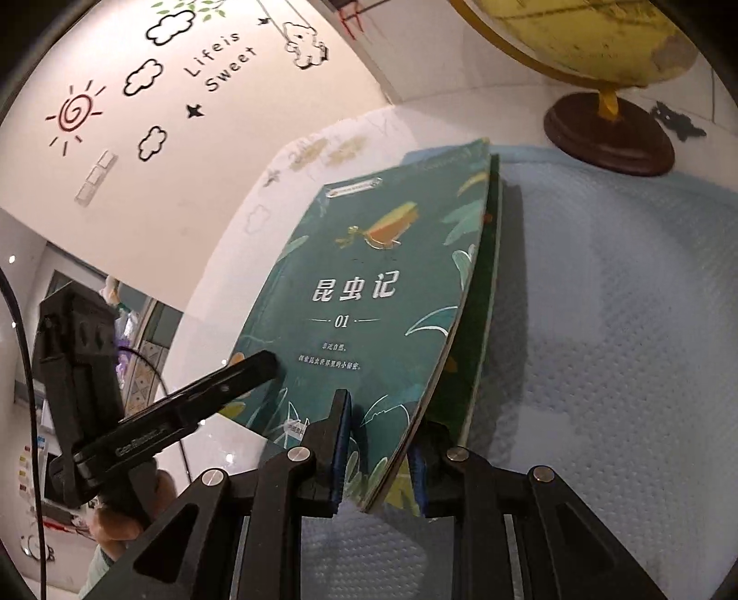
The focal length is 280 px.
- Which lies at a shorter distance from the camera: the spot at <256, 363> or the spot at <392, 397>? Tell me briefly.
- Looks like the spot at <392, 397>.
- Is the distance from the camera to the spot at <270, 155> greater than the distance to the spot at <377, 353>? Yes or no?
- Yes
- Of the spot at <592, 231> and the spot at <323, 445>, which lies nearer to the camera? Tell me briefly.
- the spot at <323, 445>
- How far off is the spot at <528, 424> from whoever took this picture, in inches? Tell me briefly.
- Looks like 4.8 inches.
- Judging from the image, how far is the spot at <256, 363> from the spot at <377, 353>, in inches? Tell me briefly.
- About 3.0 inches apart.
